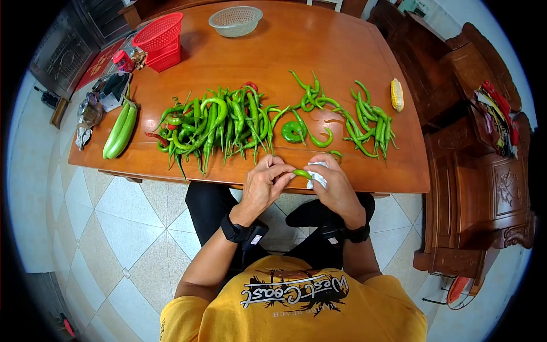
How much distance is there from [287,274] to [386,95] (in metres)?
0.581

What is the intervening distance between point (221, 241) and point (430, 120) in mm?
1445

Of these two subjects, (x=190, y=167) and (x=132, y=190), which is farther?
(x=132, y=190)

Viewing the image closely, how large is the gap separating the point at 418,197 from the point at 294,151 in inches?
49.89

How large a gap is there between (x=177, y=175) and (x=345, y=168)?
1.252 feet

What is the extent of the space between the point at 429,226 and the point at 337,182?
122.2 centimetres

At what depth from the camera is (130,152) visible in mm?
362

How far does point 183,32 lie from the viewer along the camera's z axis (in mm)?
502

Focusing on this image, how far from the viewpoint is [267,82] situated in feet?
1.362

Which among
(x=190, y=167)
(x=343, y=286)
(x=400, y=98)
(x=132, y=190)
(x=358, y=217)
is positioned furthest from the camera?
(x=132, y=190)

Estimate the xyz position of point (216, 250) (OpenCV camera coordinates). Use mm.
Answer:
(-110, 147, 290)

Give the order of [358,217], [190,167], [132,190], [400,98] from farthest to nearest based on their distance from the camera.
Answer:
1. [132,190]
2. [400,98]
3. [190,167]
4. [358,217]

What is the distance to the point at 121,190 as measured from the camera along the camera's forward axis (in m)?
0.835

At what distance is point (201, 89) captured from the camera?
1.331 ft

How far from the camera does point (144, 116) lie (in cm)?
37.9

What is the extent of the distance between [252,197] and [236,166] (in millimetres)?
90

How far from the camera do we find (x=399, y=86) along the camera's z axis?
16.89 inches

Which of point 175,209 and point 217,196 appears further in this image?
point 175,209

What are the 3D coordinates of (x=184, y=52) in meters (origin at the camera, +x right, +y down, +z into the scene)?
(-0.311, -0.408, 0.440)

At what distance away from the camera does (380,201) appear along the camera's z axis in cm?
99.6

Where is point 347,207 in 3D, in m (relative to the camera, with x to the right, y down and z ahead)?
(0.128, 0.063, 0.287)

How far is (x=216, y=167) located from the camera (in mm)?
361

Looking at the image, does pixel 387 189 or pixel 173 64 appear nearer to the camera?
pixel 387 189
